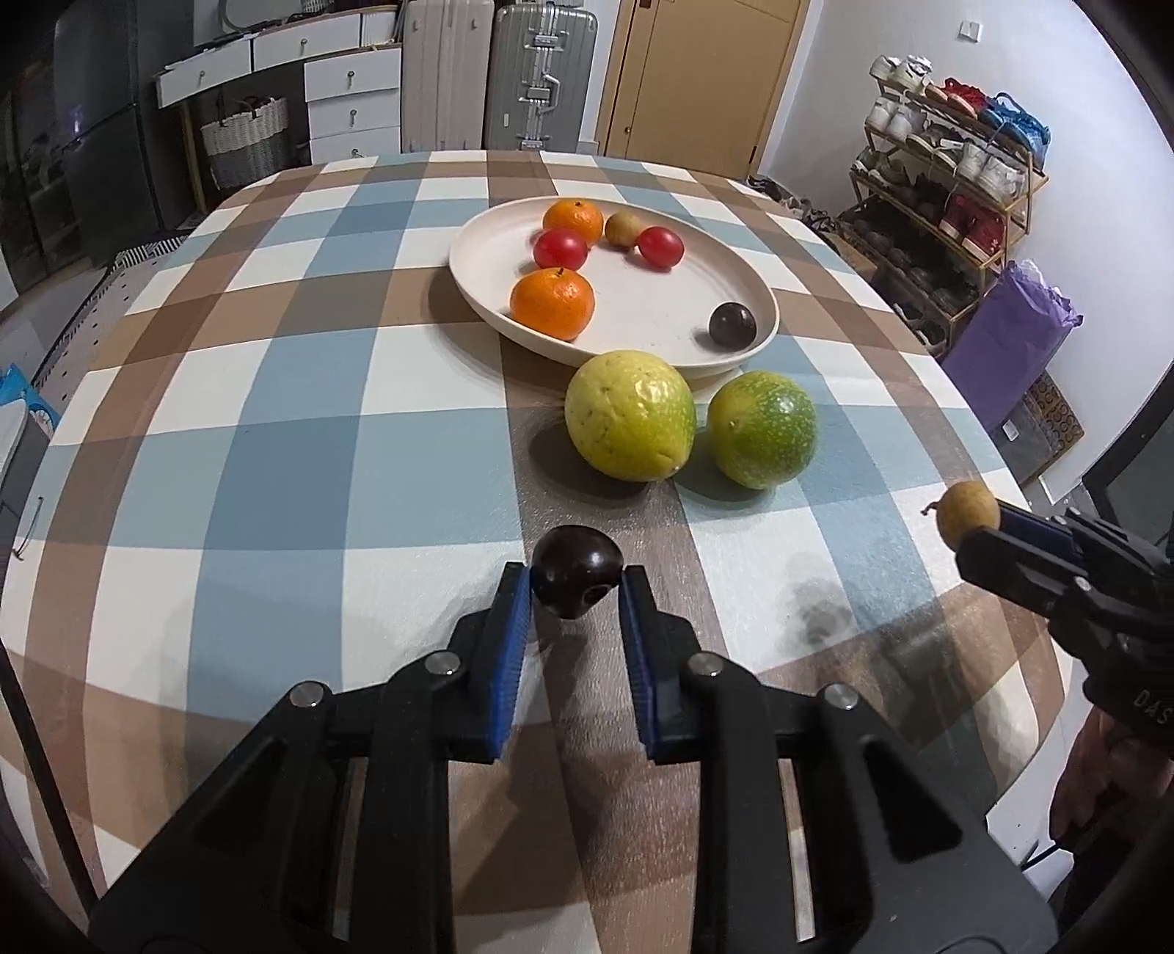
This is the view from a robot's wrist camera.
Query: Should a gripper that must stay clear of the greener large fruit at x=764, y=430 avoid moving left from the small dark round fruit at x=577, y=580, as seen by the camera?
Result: No.
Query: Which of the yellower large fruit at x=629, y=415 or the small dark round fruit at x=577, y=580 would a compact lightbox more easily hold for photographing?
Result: The small dark round fruit.
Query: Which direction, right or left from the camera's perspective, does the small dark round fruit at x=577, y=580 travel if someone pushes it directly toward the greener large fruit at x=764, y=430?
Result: Right.
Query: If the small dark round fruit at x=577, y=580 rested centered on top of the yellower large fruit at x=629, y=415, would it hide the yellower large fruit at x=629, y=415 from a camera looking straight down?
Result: No.
